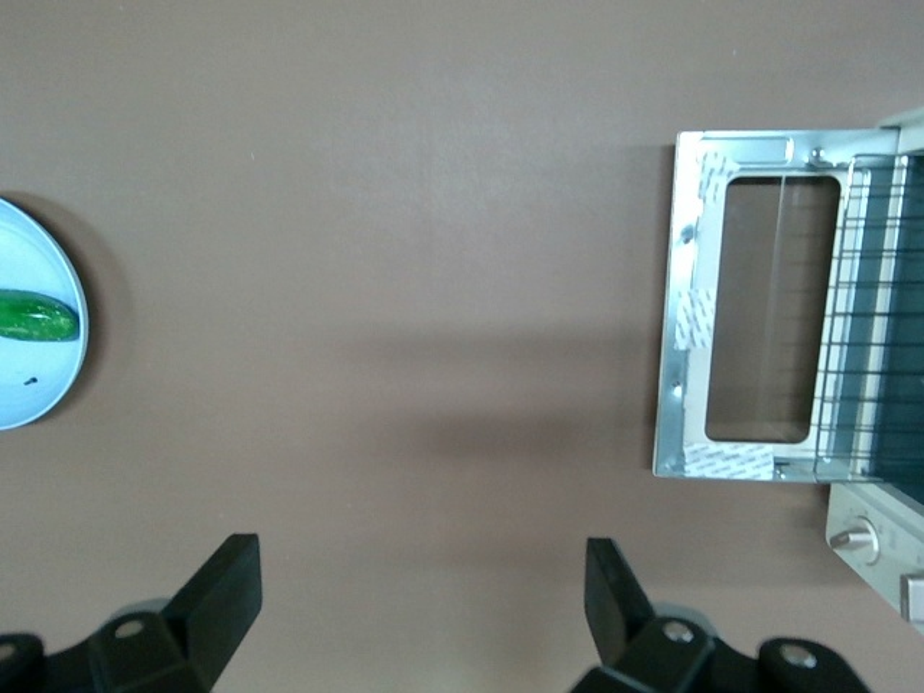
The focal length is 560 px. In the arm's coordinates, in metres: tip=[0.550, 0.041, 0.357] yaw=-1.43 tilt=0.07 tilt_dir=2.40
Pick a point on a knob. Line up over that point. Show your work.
Knob: pixel (855, 539)
Spot straight below the gripper: (480, 338)
Error right in the image ≈ 0.296 m
Error up in the image ≈ -0.150 m
Image right, in the arm's axes = (cos(yaw), sin(yaw)) = (cos(-1.43), sin(-1.43)) = (0.140, -0.990)
Image up, in the arm's axes = (-sin(yaw), cos(yaw)) = (0.990, 0.140)
Move = error right * image right + error up * image up = 0.296 * (0.140, -0.990) + (-0.150) * (0.990, 0.140) = (-0.107, -0.314) m
Target = tip + move = (0.550, 0.041) + (-0.107, -0.314) = (0.443, -0.273) m
Distance to move = sqrt((-0.107)^2 + (-0.314)^2) = 0.332 m
Already lined up (within 0.02 m)? 0.332 >= 0.02, so no
